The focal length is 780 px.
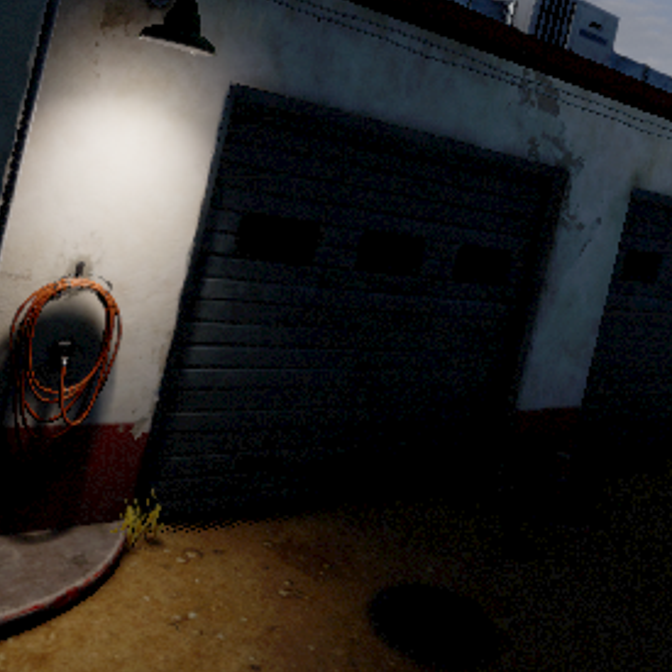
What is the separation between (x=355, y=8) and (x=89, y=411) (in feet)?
10.7

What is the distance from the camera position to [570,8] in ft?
25.4

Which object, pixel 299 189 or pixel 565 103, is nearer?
pixel 299 189

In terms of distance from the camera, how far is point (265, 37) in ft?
16.9

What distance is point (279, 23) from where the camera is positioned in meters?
5.18

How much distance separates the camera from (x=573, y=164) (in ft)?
23.5

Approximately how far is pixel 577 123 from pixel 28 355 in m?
5.03

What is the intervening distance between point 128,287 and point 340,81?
6.76ft

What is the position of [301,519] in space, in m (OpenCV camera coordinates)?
(-0.23, 1.40, 6.80)

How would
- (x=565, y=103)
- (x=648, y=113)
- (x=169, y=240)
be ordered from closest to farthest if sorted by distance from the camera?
(x=169, y=240) → (x=565, y=103) → (x=648, y=113)

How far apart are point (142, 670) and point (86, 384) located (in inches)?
65.0

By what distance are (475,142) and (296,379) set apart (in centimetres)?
244

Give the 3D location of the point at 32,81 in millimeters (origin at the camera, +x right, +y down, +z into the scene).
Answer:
(-1545, -1312, 4018)

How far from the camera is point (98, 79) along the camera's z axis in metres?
4.73

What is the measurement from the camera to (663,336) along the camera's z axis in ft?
29.9

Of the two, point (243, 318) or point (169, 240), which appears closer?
point (169, 240)

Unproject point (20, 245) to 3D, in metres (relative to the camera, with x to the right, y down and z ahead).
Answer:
(-1.85, -0.57, 4.87)

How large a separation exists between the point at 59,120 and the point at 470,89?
324 centimetres

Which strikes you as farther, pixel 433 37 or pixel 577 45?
pixel 577 45

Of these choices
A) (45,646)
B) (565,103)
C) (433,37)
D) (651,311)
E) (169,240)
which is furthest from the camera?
(651,311)

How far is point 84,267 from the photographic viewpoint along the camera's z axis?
16.8ft

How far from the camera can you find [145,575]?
559 cm

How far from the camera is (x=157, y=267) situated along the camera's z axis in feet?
17.6
